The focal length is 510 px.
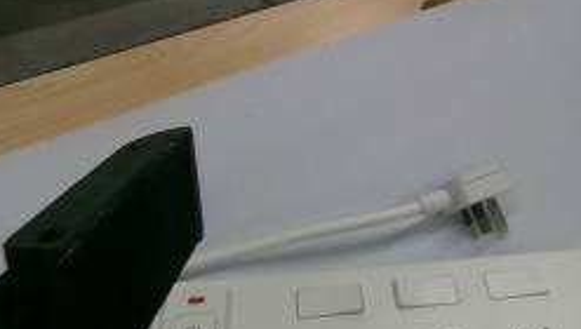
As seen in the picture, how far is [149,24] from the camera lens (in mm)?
1508

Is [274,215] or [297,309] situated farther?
[274,215]

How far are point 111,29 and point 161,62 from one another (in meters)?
1.18

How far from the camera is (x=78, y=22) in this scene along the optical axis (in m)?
1.52

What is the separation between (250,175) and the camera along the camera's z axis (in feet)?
1.04

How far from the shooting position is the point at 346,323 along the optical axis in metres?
0.23

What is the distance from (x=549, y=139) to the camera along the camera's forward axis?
32.5cm

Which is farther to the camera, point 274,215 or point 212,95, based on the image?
point 212,95

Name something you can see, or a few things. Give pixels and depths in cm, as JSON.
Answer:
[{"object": "plug", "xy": [473, 191], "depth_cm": 26.1}]

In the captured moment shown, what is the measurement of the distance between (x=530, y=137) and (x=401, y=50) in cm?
12.4

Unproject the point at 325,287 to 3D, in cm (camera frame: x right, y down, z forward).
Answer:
(1.7, 5.6, 23.8)

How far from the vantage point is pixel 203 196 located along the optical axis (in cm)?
30.9

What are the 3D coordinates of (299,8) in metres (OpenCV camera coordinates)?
(0.009, -0.147, 0.474)

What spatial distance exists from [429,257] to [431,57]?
0.18 m

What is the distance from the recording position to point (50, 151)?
33.7cm

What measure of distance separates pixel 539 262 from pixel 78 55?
4.603ft

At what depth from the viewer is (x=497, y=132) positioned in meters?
0.33

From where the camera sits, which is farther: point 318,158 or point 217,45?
point 217,45
